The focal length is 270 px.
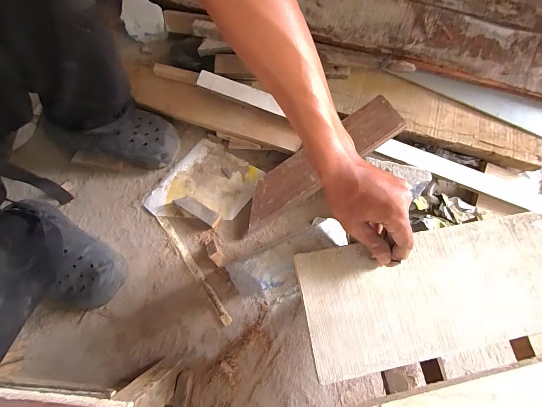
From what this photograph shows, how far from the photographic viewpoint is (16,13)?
0.827ft

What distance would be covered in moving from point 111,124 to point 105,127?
13 mm

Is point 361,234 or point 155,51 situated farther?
point 155,51

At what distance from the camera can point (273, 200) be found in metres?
0.55

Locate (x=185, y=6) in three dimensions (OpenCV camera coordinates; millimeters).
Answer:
(-198, -457, 634)

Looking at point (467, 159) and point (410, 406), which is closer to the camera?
point (410, 406)

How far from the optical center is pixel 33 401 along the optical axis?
0.991 ft

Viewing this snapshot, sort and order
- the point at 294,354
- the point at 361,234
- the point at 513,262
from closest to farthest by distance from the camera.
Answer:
the point at 361,234, the point at 513,262, the point at 294,354

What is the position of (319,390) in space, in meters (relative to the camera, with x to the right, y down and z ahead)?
(0.087, 0.335, 0.493)

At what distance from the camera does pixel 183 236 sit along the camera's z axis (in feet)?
1.85

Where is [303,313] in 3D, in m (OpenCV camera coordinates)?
(0.063, 0.211, 0.524)

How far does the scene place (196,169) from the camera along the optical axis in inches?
23.53

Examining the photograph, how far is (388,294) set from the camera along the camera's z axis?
33.3cm

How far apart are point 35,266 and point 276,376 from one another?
43.0 cm

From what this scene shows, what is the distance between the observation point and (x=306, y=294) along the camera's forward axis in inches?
12.74

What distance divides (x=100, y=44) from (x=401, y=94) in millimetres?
562

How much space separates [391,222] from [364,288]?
3.97 inches

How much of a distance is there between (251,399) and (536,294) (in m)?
0.46

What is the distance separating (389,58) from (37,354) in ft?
2.94

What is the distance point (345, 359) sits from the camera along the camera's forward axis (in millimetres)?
311

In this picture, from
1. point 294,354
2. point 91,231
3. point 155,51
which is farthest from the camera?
point 155,51

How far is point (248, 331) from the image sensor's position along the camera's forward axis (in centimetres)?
51.3

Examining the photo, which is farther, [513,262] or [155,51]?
[155,51]
